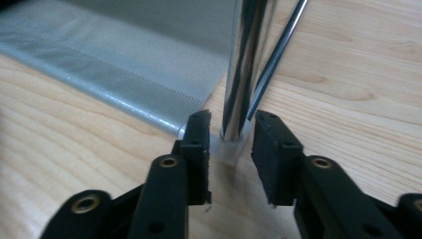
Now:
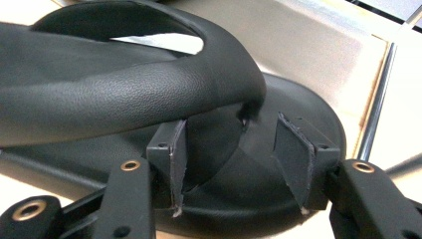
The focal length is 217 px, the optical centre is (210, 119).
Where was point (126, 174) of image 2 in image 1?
on the gripper
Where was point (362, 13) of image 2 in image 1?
out of view
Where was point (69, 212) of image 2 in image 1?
on the gripper
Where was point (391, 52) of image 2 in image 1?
out of view
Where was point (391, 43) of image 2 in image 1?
out of view
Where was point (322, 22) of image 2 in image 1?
out of view
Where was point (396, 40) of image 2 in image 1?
out of view
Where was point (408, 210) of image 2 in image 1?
on the gripper
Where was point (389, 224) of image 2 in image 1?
on the gripper
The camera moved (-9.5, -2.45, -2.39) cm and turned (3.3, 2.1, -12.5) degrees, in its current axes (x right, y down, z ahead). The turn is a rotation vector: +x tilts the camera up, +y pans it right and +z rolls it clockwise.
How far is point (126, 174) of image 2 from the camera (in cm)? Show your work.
In image 1: it moves with the camera, so can't triangulate
Depth by eye ~ 6.2 cm
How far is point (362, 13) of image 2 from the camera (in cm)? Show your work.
In image 1: out of view, so can't triangulate
Depth by eye ~ 33.8 cm
